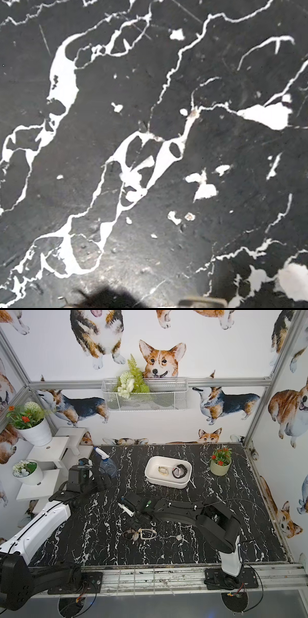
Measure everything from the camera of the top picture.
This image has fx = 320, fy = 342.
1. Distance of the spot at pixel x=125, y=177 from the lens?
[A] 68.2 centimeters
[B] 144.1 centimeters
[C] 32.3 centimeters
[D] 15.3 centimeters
D
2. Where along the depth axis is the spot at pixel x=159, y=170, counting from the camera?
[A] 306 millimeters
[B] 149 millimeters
B
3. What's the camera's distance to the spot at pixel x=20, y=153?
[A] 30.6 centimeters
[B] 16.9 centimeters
B
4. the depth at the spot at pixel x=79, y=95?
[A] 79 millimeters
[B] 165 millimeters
B
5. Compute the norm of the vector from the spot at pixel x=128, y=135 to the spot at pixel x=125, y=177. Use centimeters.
1.8 centimeters
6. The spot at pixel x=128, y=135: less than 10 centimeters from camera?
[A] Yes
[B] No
B
